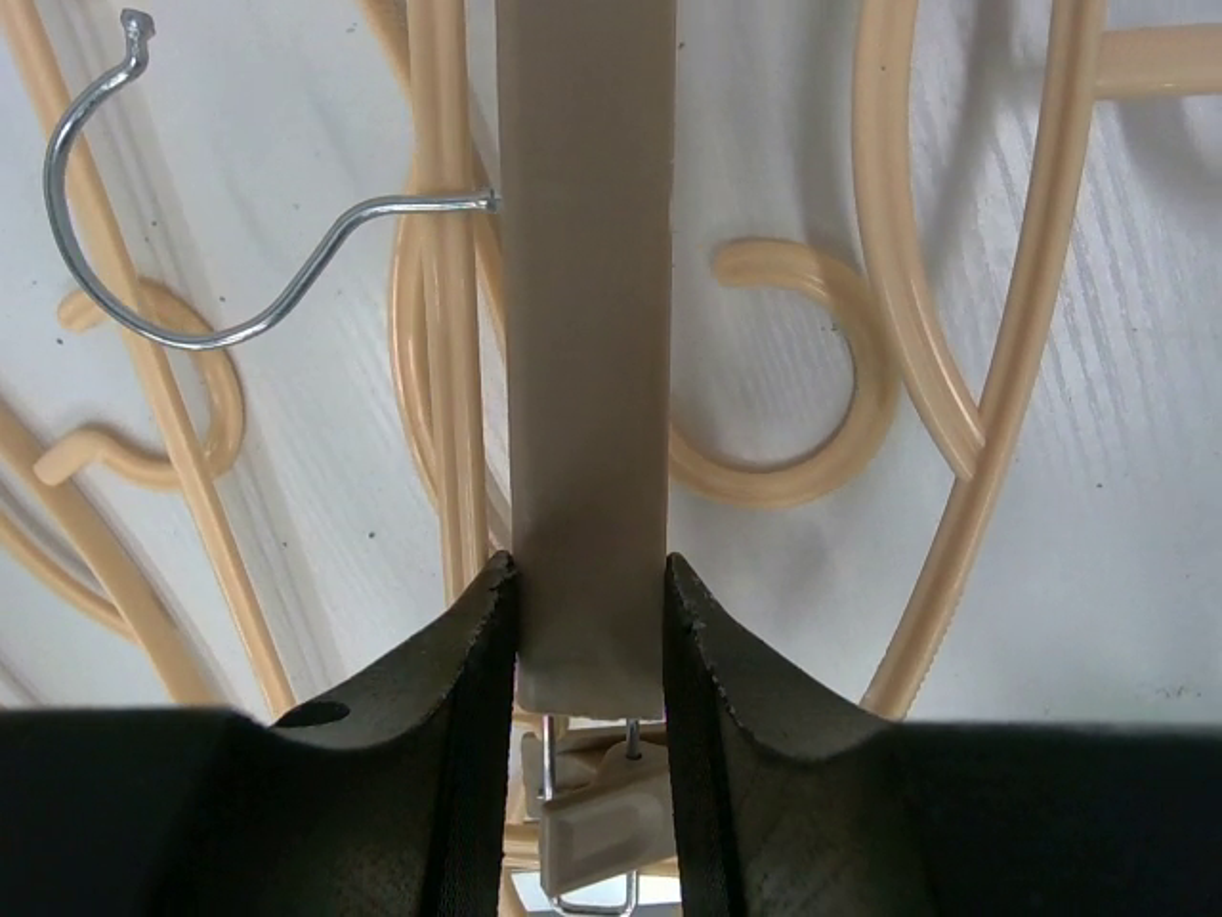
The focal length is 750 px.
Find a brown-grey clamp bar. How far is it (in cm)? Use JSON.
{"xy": [587, 344], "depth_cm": 12.1}
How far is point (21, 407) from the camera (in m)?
0.241
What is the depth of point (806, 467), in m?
0.186
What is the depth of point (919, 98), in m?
0.150
